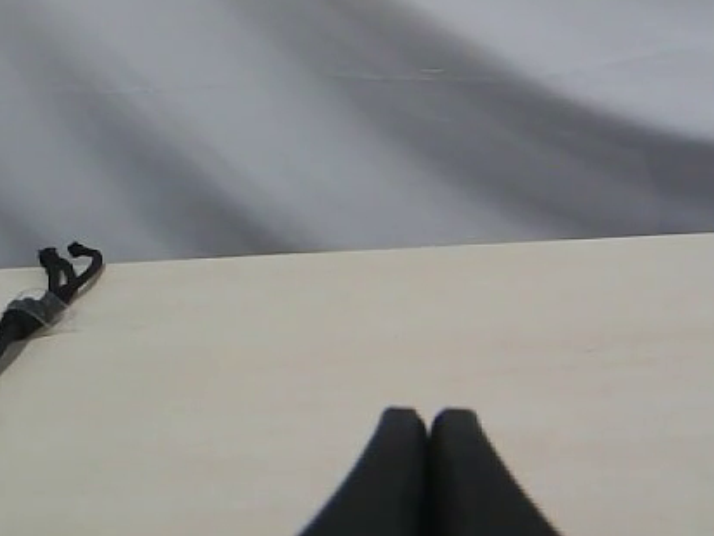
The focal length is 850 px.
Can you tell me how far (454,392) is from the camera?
0.516 metres

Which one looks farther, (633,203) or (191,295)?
(633,203)

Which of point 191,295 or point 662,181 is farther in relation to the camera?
point 662,181

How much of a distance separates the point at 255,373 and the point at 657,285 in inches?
11.69

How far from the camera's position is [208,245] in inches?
40.77

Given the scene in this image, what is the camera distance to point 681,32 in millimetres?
829

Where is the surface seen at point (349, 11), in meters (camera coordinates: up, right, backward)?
(0.263, -0.008, -0.874)

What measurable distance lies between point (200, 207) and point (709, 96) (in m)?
0.575

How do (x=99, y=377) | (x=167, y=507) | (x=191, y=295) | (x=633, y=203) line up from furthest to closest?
1. (x=633, y=203)
2. (x=191, y=295)
3. (x=99, y=377)
4. (x=167, y=507)

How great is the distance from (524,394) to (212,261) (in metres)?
0.325

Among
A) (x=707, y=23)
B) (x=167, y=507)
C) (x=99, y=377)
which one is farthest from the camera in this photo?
(x=707, y=23)

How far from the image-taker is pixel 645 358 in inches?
20.90

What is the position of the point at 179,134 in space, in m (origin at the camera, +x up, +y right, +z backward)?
(0.151, -0.199, -0.975)

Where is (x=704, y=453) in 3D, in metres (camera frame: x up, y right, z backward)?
(-0.098, 0.183, -0.444)

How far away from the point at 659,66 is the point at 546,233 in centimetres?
21.6

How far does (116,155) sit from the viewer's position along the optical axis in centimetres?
100.0

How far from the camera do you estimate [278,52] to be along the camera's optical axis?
911mm

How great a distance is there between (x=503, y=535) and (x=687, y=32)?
0.848 meters

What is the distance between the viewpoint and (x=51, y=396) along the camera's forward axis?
0.559 meters

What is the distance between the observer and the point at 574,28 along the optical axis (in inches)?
33.19

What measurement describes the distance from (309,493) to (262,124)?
1.909 feet

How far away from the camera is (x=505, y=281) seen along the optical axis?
642 mm

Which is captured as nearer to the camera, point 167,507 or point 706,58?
point 167,507
